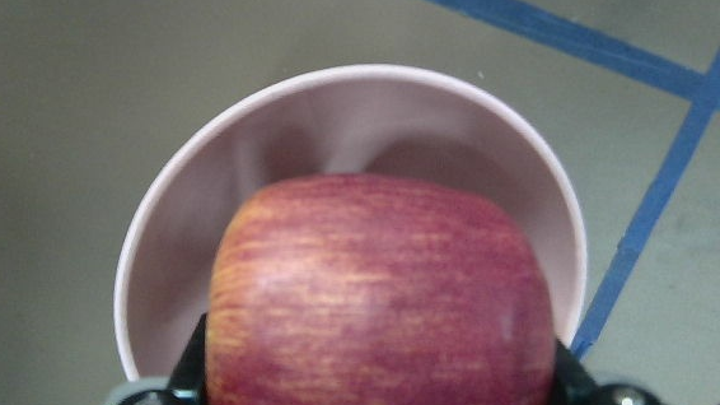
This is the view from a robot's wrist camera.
am I lined up on the small pink bowl at x=288, y=136 to within 4.3 centimeters
Return a boolean. False
Tell me how much farther the gripper must advance to line up with the small pink bowl at x=288, y=136. About 1.5 centimeters.
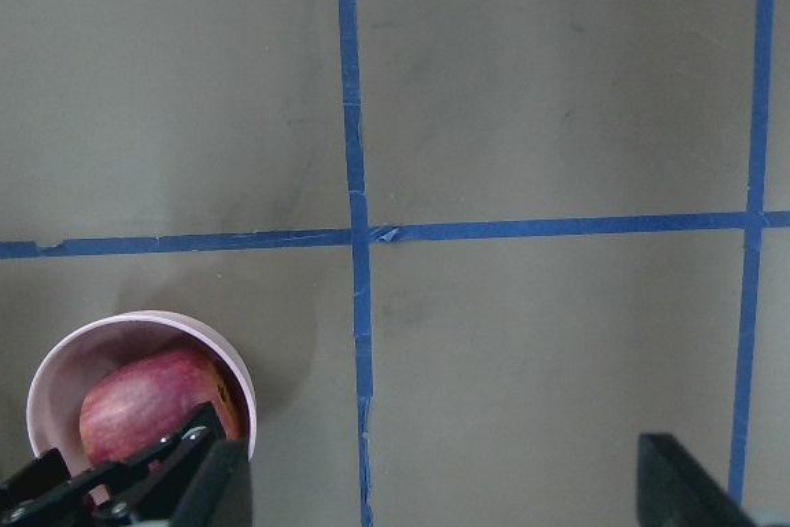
Tell me how much farther the gripper must advance to line up with the bowl at x=74, y=353. About 17.4 centimeters.
